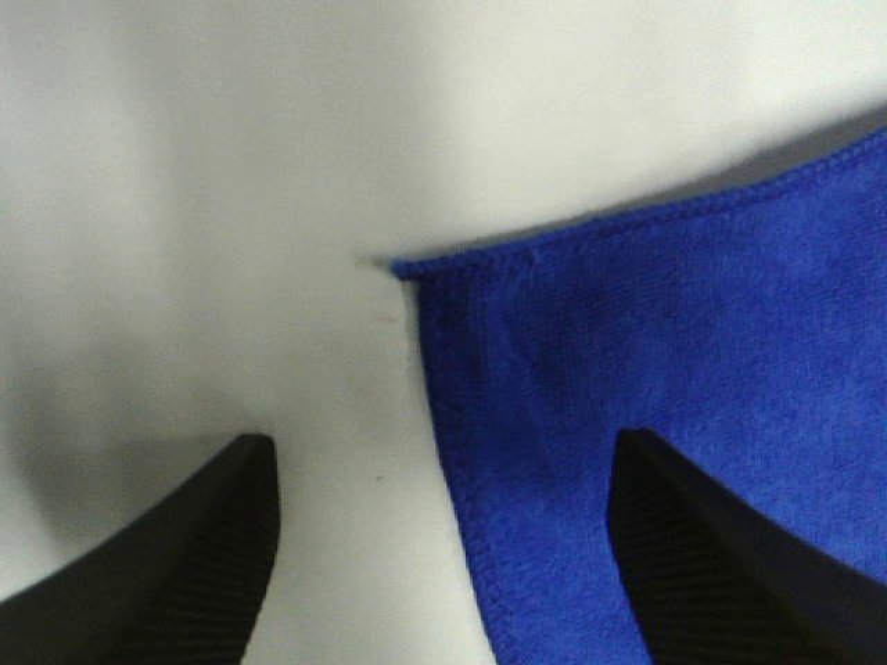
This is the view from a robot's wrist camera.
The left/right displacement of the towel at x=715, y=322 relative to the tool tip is 55 millimeters to the right.
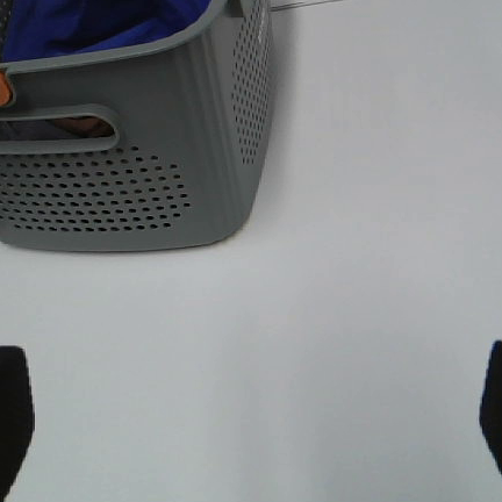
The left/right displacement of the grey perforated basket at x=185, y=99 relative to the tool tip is 40 millimeters to the left.
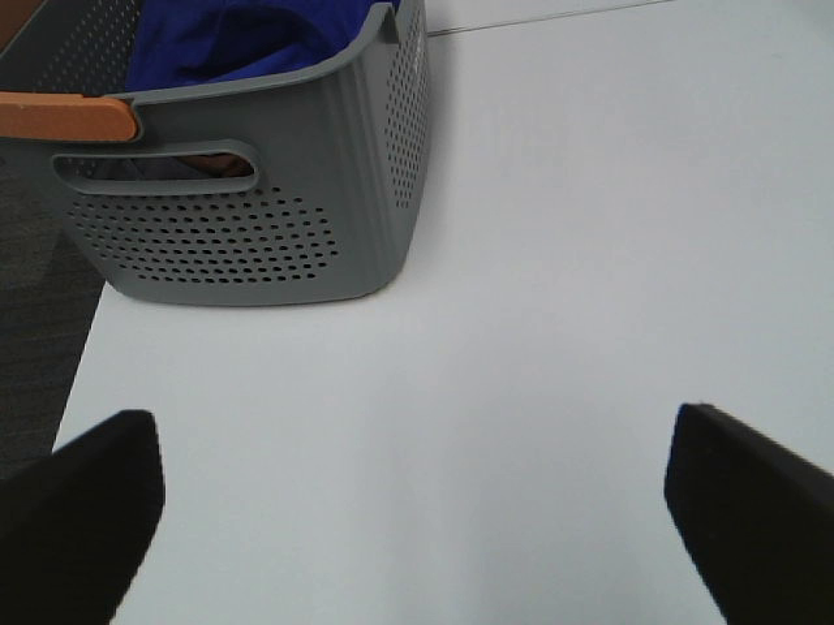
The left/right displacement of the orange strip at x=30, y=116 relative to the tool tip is 193 millimeters to the left.
